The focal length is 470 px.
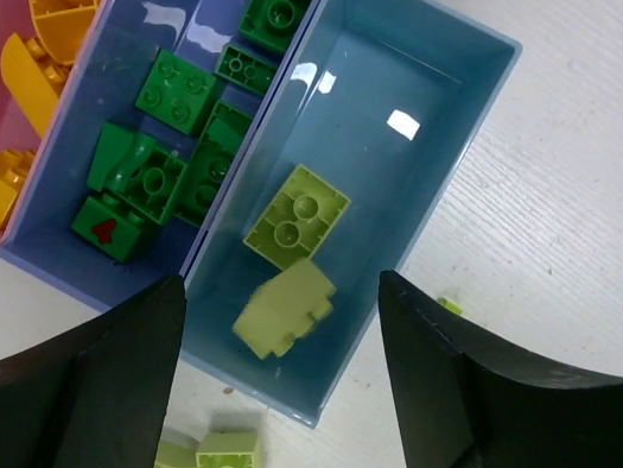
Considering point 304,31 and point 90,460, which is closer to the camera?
point 90,460

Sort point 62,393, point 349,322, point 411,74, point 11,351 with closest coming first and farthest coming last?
1. point 62,393
2. point 349,322
3. point 411,74
4. point 11,351

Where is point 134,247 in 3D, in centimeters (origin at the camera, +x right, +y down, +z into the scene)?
(-8.7, 0.7, 22.9)

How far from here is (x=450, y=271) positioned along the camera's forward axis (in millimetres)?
253

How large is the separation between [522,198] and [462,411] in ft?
0.643

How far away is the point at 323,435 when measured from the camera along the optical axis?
0.882ft

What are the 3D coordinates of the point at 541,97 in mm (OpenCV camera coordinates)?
(117, -69, 239)

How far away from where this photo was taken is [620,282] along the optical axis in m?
0.248

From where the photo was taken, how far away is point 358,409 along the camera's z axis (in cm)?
26.6

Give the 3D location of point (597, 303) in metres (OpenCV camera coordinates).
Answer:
(0.151, 0.036, 0.250)

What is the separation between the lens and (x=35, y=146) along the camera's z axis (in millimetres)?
255

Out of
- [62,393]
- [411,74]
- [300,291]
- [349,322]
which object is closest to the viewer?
[62,393]

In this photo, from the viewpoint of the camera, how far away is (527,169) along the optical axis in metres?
0.243

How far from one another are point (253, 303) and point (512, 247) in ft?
0.469

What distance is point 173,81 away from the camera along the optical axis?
0.225 meters

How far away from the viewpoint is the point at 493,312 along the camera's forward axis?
25.4 cm

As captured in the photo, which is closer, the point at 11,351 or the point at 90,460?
the point at 90,460

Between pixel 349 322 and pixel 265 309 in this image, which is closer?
pixel 265 309

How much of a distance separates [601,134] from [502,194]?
0.186ft

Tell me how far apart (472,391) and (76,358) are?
0.066m

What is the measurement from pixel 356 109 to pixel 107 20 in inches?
4.82

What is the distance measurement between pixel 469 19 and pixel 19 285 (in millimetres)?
271

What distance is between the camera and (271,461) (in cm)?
27.3
